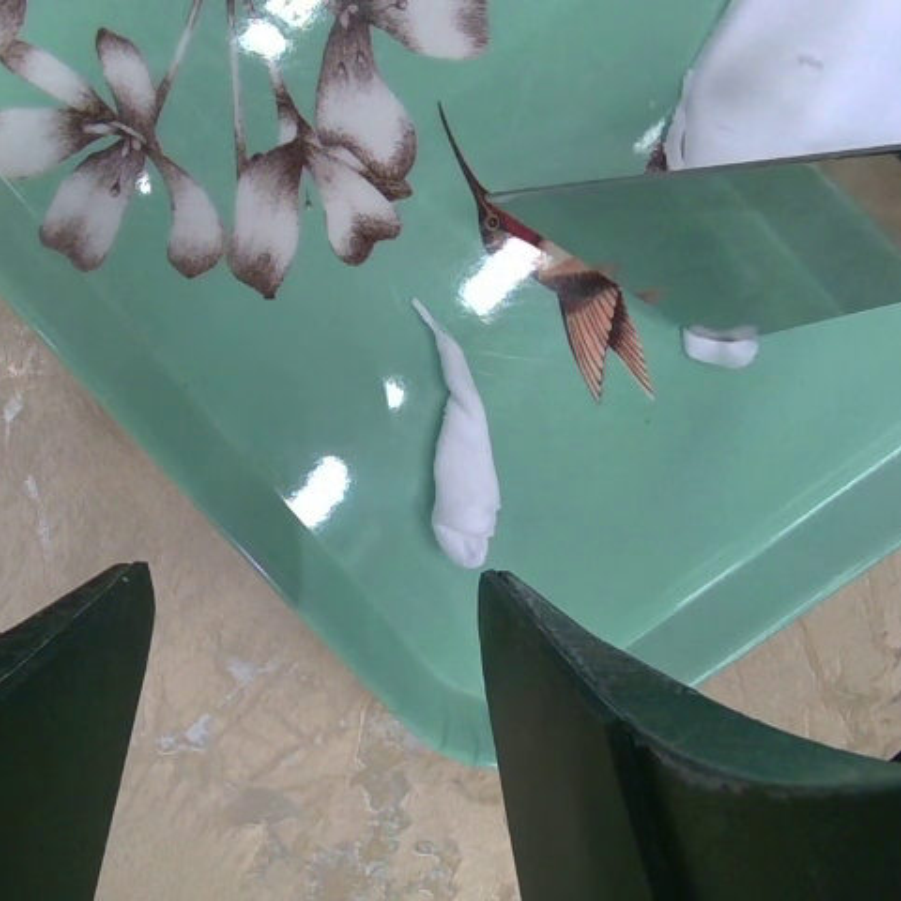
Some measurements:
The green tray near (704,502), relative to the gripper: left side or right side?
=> Right.
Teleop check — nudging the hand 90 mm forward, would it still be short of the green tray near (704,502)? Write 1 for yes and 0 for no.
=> 0
